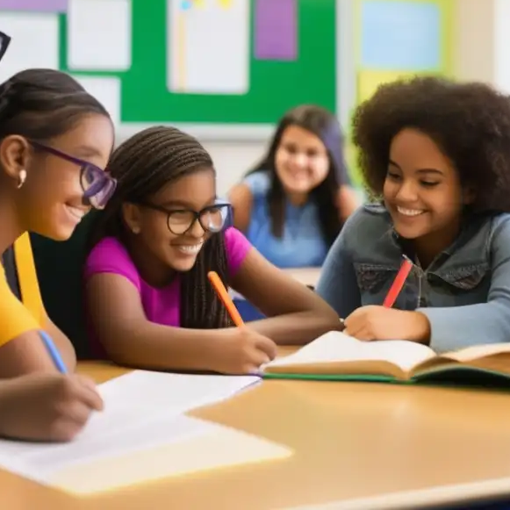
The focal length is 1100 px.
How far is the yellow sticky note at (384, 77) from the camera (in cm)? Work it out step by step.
Edge pixels: (357, 102), (414, 72)
True size ~ 30.7 cm
Size in pixels = sqrt((414 - 357)**2 + (102 - 72)**2) = 64 px
Distance = focal length * true size / size in pixels = 1100 * 30.7 / 64 = 527.7 cm
